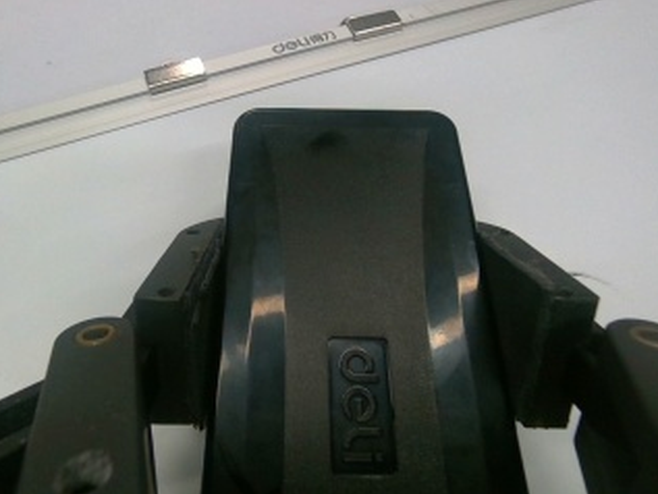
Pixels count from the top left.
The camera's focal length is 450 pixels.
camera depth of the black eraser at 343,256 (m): 0.086
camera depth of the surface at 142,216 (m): 0.121
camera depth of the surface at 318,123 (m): 0.101
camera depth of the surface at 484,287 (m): 0.088
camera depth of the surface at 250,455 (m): 0.068
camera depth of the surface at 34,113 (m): 0.129
